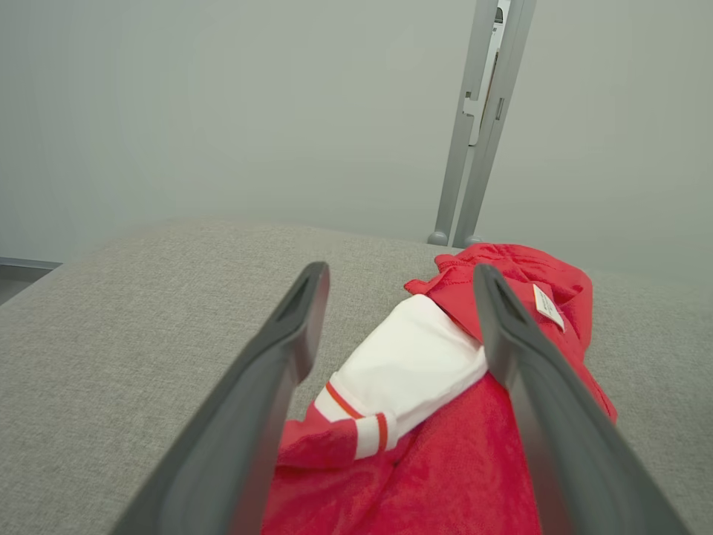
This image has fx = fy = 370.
Range to the surface at (460, 300)?
About 26.5 cm.
Nearer to camera: the surface at (601, 251), or the surface at (467, 303)?
The surface at (467, 303).
Determine whether the surface at (258, 386) or the surface at (95, 304) is closer to the camera.
The surface at (258, 386).
Work out how far the surface at (204, 279) is from the camera's viewpoint.
About 34.7 cm.
